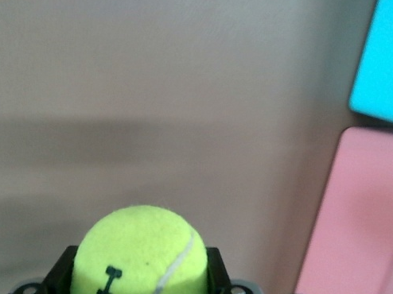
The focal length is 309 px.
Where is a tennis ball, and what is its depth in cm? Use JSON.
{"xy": [139, 272], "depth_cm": 11.6}
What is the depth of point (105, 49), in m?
0.18
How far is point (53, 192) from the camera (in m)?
0.19
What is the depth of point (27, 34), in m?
0.16
